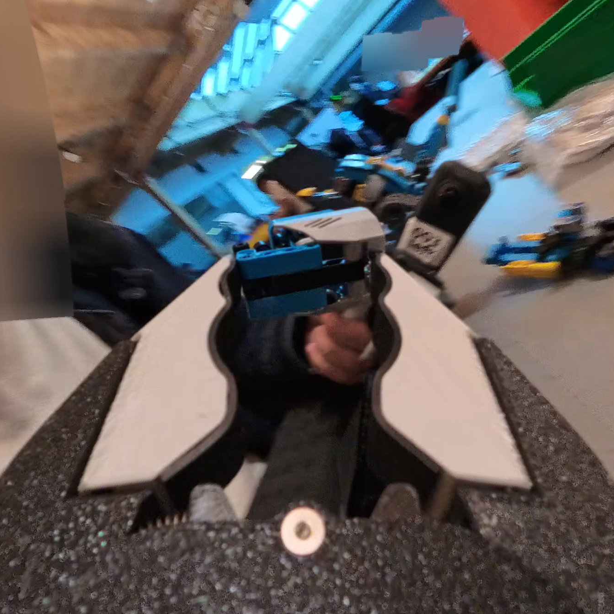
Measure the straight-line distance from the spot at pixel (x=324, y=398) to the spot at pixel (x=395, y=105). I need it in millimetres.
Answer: 3217mm
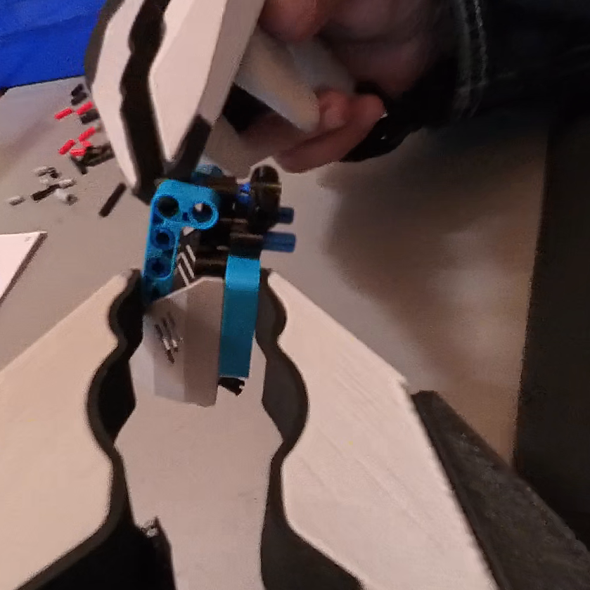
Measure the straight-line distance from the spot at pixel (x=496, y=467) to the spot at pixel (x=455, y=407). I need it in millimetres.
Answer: 137mm
